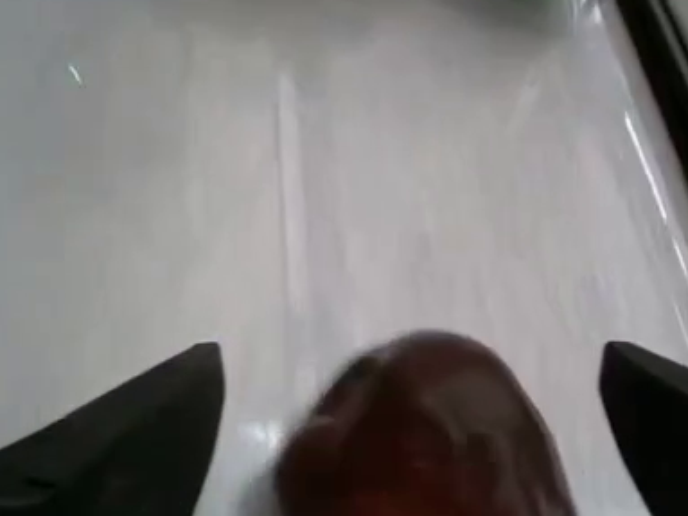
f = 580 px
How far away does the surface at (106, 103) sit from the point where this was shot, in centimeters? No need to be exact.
22cm
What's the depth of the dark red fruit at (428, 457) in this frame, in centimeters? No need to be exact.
13cm
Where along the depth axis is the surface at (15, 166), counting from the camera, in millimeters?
200mm
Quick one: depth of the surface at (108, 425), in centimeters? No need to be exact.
7cm
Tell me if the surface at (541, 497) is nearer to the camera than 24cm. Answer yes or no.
yes
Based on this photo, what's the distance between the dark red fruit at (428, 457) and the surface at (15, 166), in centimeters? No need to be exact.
17cm
